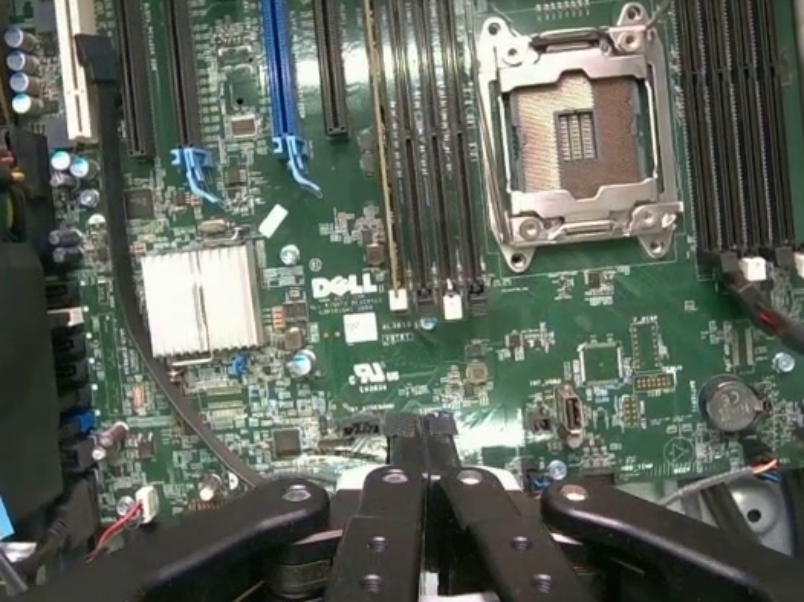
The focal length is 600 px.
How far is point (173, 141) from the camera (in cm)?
25.2
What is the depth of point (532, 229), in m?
0.241
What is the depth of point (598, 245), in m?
0.245
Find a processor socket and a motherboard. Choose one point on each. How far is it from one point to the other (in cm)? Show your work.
Processor socket: pixel (580, 167), depth: about 24.2 cm
Motherboard: pixel (433, 174), depth: about 24.3 cm
Offset in the image plane: about 5.9 cm
Depth offset = 24.3 - 24.2 = 0.1 cm
Total distance = sqrt(offset in the image plane^2 + depth offset^2) = sqrt(5.9^2 + 0.1^2) = 5.9 cm
